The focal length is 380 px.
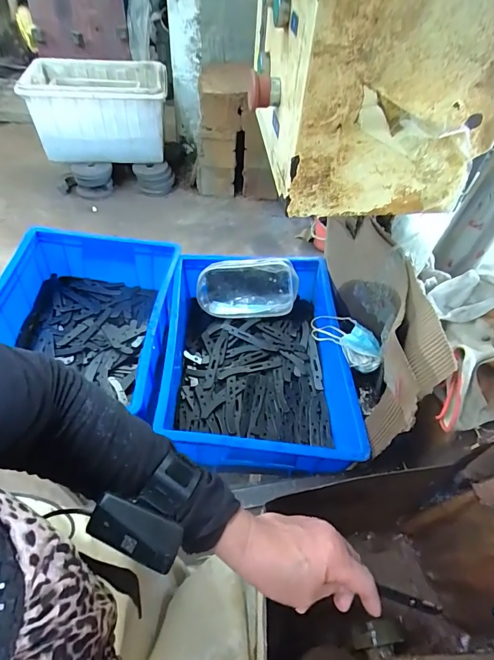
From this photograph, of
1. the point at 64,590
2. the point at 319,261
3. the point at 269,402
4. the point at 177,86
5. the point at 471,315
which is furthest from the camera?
the point at 177,86

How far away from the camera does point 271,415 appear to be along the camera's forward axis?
66.2 cm

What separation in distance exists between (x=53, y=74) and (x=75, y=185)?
0.531 m

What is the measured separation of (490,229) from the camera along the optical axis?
49.3cm

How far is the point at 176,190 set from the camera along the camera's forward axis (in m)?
2.056

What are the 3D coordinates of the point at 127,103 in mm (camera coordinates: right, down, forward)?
(-564, -1069, 1807)

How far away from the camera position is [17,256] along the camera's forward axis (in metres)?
0.692

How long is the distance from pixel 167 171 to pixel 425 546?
2.005 metres

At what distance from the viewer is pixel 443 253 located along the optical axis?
0.547 metres

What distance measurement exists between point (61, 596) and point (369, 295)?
0.534m

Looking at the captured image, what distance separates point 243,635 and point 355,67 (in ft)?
1.836

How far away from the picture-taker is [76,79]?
1.850 m

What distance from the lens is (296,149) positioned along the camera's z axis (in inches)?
14.18

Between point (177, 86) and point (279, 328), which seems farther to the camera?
point (177, 86)

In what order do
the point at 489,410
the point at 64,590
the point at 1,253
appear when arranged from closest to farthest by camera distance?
the point at 64,590 < the point at 489,410 < the point at 1,253

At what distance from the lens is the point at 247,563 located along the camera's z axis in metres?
0.315

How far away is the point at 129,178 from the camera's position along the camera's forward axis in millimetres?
2126

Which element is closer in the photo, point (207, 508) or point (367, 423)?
point (207, 508)

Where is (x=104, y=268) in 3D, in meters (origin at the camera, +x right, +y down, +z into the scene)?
(-0.304, -0.132, 0.815)

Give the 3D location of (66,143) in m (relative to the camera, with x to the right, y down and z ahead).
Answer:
(-0.883, -0.915, 1.869)

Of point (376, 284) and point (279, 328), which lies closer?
point (376, 284)

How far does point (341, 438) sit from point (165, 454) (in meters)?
0.317

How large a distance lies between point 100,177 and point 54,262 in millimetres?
1384
